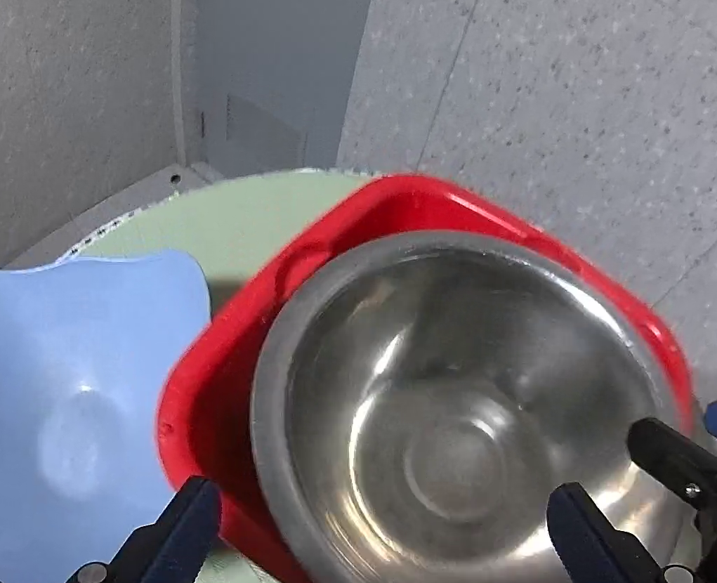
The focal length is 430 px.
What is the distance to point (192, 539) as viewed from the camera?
0.083 m

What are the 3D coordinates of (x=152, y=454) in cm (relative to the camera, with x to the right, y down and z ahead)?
(-12.1, 8.9, 22.1)

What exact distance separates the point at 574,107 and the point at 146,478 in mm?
816

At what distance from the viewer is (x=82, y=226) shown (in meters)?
1.426

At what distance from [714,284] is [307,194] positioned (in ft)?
2.432

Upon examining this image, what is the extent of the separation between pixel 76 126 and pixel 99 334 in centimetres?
137.5

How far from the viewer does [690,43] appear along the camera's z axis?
0.460 meters

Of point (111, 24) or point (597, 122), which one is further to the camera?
point (111, 24)

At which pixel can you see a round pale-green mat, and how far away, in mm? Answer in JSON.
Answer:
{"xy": [241, 225], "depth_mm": 334}

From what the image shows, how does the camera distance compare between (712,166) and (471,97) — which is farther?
(471,97)

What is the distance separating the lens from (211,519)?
9.4 cm

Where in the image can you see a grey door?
(276, 15)

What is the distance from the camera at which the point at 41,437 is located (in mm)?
210

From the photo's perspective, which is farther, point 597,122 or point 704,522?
point 597,122

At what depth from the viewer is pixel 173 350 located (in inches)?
9.88

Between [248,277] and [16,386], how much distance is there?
0.182 meters

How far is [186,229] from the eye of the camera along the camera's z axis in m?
0.323

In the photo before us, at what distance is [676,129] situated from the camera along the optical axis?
1.823 ft

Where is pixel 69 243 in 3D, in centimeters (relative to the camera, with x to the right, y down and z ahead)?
(-106.8, -21.8, 136.9)
